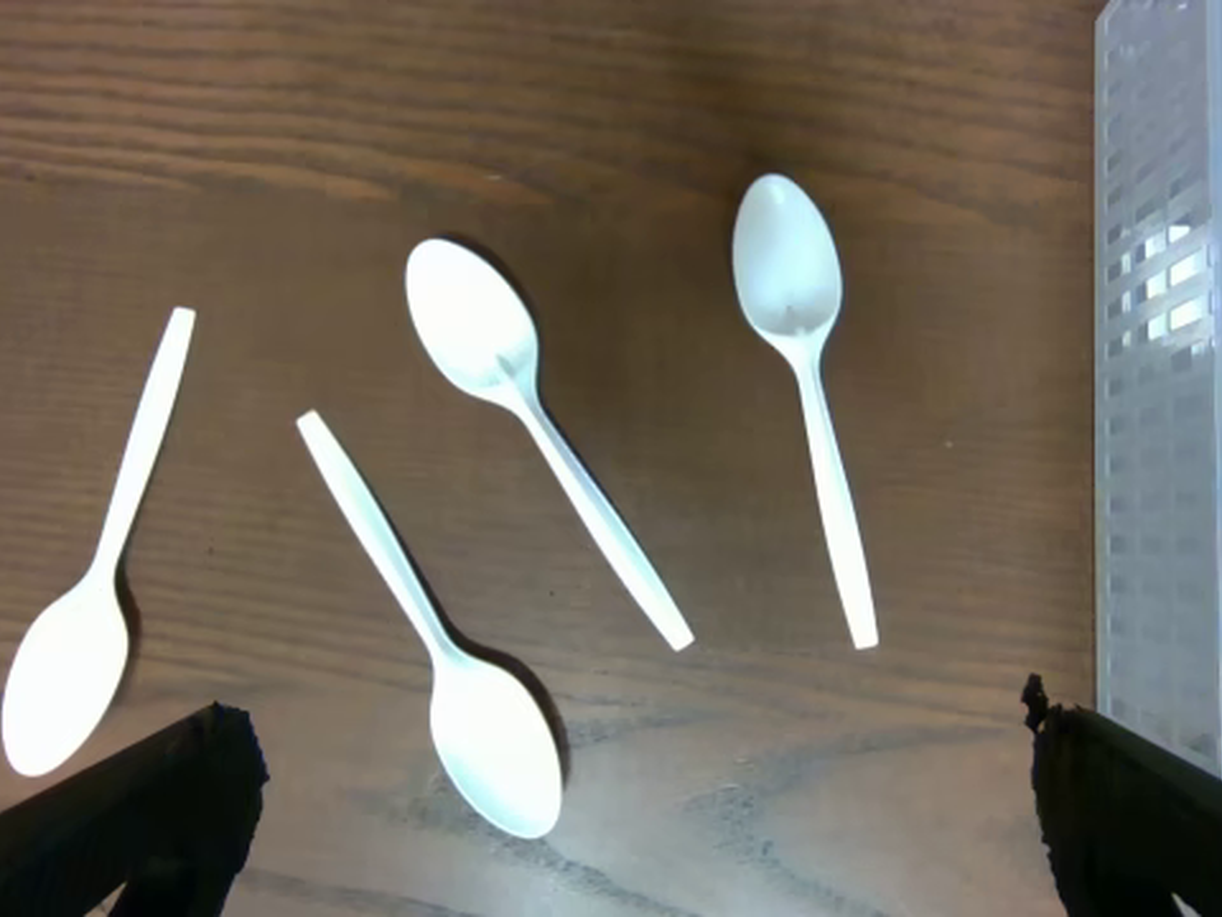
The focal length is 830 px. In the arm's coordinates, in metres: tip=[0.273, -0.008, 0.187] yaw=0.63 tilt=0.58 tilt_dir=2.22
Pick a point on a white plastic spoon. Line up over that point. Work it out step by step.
White plastic spoon: at (787, 266)
Going straight down, the gripper lands at: (640, 623)
Gap right in the picture ≈ 0.050 m
Gap up in the picture ≈ 0.127 m
Picture right, in the arm's axes = (cos(yaw), sin(yaw)) = (cos(0.63), sin(0.63)) = (0.808, 0.589)
Picture up, in the arm's axes = (-sin(yaw), cos(yaw)) = (-0.589, 0.808)
Move = gap right * picture right + gap up * picture up = 0.050 * (0.808, 0.589) + 0.127 * (-0.589, 0.808) = (-0.034, 0.132) m
Target = tip + move = (0.273, -0.008) + (-0.034, 0.132) = (0.239, 0.124) m
Distance to move = sqrt((-0.034)^2 + 0.132^2) = 0.136 m
Lined up before moving (within 0.02 m)? 0.136 >= 0.02, so no
